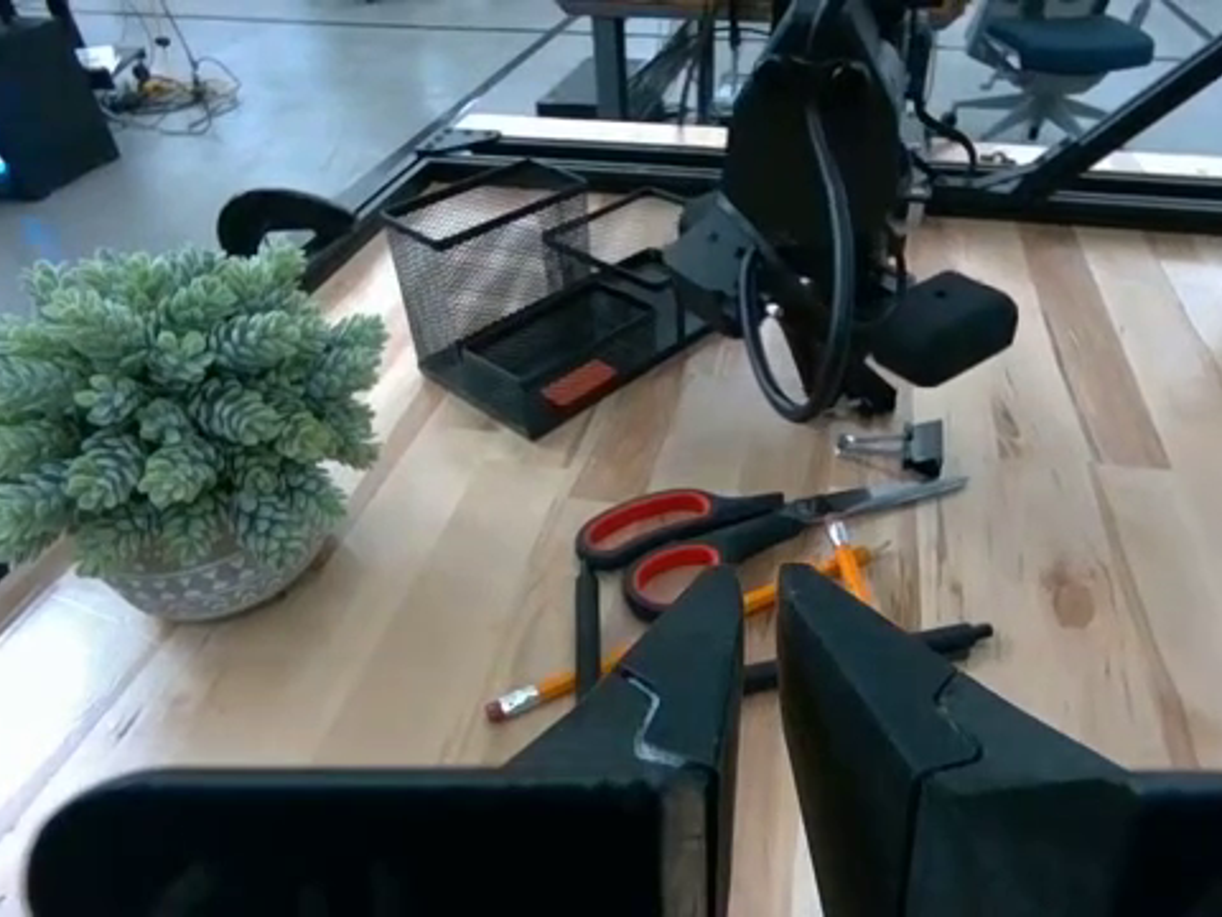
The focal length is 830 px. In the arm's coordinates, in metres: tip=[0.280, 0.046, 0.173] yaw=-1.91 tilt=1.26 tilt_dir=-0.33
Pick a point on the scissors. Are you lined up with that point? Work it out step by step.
Scissors: pixel (724, 531)
Spot straight below the gripper: below the image
Offset right in the image ≈ -0.002 m
Offset up in the image ≈ 0.207 m
Image right, in the arm's axes = (cos(yaw), sin(yaw)) = (cos(-1.91), sin(-1.91)) = (-0.333, -0.943)
Image up, in the arm's axes = (-sin(yaw), cos(yaw)) = (0.943, -0.333)
Move = offset right * image right + offset up * image up = -0.002 * (-0.333, -0.943) + 0.207 * (0.943, -0.333) = (0.196, -0.067) m
New position = tip + move = (0.280, 0.046) + (0.196, -0.067) = (0.476, -0.021) m
Distance to move = sqrt(0.196^2 + (-0.067)^2) = 0.207 m
Lined up (within 0.02 m)? 0.207 >= 0.02, so no
